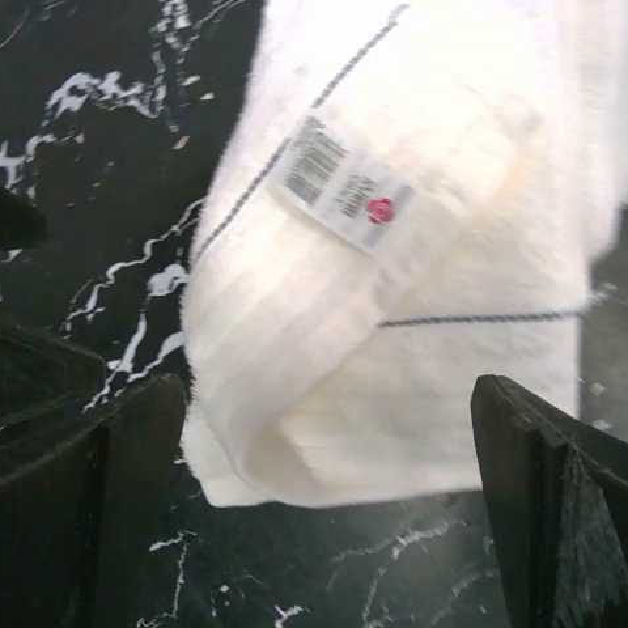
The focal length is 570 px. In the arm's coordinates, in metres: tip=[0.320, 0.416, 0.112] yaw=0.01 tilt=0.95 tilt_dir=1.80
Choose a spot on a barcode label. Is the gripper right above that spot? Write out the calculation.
Barcode label: pixel (321, 157)
Spot straight below the gripper: (376, 373)
Gap right in the picture ≈ -0.013 m
Gap up in the picture ≈ 0.072 m
Picture right, in the arm's axes = (cos(yaw), sin(yaw)) = (cos(0.01), sin(0.01)) = (1.000, 0.010)
Picture up, in the arm's axes = (-sin(yaw), cos(yaw)) = (-0.010, 1.000)
Move = gap right · picture right + gap up · picture up = -0.013 · (1.000, 0.010) + 0.072 · (-0.010, 1.000) = (-0.014, 0.072) m
New position = tip + move = (0.320, 0.416) + (-0.014, 0.072) = (0.306, 0.488) m
Distance to move = √((-0.014)² + 0.072²) = 0.073 m
Lined up (within 0.02 m)? 0.073 ≥ 0.02, so no
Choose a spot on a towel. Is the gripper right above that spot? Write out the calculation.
Towel: pixel (428, 175)
Spot straight below the gripper: (376, 373)
Gap right in the picture ≈ 0.021 m
Gap up in the picture ≈ 0.067 m
Picture right, in the arm's axes = (cos(yaw), sin(yaw)) = (cos(0.01), sin(0.01)) = (1.000, 0.010)
Picture up, in the arm's axes = (-sin(yaw), cos(yaw)) = (-0.010, 1.000)
Move = gap right · picture right + gap up · picture up = 0.021 · (1.000, 0.010) + 0.067 · (-0.010, 1.000) = (0.020, 0.067) m
New position = tip + move = (0.320, 0.416) + (0.020, 0.067) = (0.340, 0.483) m
Distance to move = √(0.020² + 0.067²) = 0.070 m
Lined up (within 0.02 m)? 0.070 ≥ 0.02, so no
